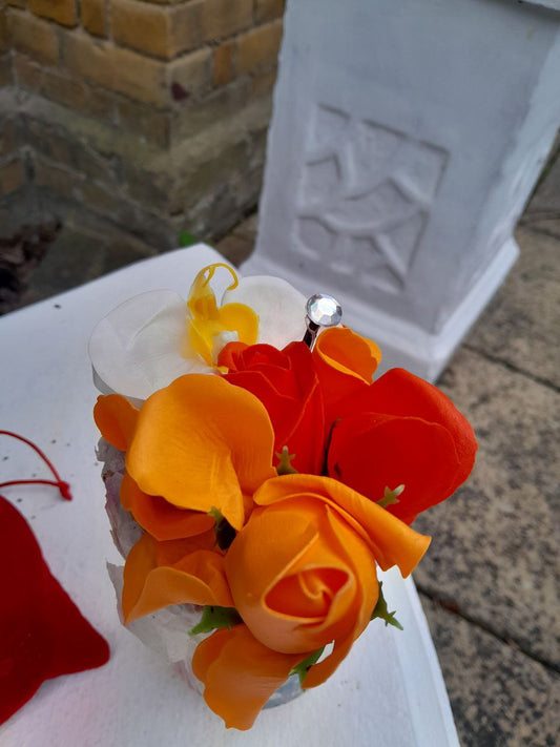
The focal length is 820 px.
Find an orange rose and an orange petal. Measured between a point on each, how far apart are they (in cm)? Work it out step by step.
Orange rose: at (298, 588), depth ~ 23.5 cm
Orange petal: at (358, 515), depth ~ 24.6 cm
Gap in the image plane ~ 2.6 cm
Depth gap = 24.6 - 23.5 = 1.1 cm
Distance = sqrt(gap in the image plane**2 + depth gap**2) = sqrt(2.6**2 + 1.1**2) = 2.8 cm
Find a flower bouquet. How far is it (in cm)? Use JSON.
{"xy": [263, 479], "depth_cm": 26.2}
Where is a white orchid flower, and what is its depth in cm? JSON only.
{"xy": [190, 330], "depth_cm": 31.6}
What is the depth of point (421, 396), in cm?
27.0
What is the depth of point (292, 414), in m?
0.267
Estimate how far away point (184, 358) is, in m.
0.317
